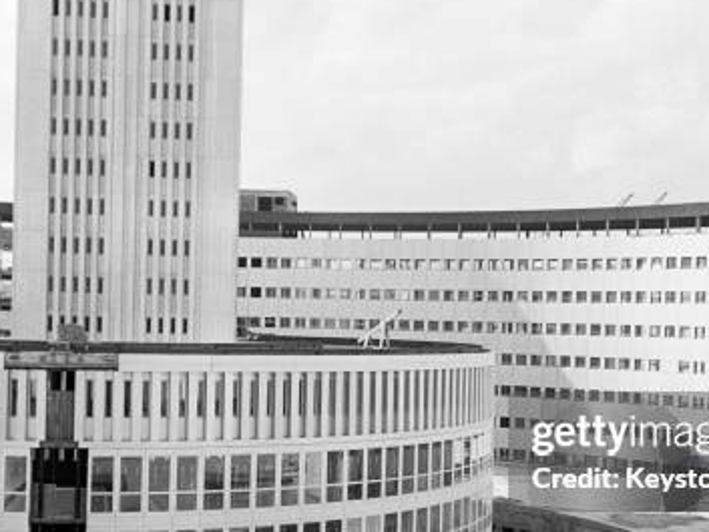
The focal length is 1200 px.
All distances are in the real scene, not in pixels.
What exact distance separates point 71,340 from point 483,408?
19128 mm

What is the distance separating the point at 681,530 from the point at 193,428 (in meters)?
32.2

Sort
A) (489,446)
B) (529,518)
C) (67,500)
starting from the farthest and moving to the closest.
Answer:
(529,518), (489,446), (67,500)

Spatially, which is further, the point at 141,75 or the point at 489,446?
the point at 141,75

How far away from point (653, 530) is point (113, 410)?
33.1m

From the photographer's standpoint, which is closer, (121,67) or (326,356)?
(326,356)

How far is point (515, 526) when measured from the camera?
238 feet

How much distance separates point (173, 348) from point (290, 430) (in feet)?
17.8

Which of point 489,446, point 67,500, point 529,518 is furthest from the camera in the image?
point 529,518

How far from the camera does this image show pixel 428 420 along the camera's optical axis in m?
49.4

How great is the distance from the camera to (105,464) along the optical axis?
42.7 meters

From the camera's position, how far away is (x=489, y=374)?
5487cm

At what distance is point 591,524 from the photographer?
2614 inches

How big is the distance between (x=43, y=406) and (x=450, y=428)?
17.2 m

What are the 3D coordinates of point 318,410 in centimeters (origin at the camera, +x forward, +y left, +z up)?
(4564, 138, -551)

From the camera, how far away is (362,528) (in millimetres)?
46140

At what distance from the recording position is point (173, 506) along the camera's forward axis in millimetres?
43005

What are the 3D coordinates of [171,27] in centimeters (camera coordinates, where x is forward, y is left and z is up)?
(8058, 1205, 1575)

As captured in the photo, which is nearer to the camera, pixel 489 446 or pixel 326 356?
pixel 326 356

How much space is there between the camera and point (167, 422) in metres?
43.3

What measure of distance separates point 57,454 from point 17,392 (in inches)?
103

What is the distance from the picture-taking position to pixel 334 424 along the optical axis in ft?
151

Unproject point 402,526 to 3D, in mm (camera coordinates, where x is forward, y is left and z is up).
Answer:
(47419, -1914, -10394)
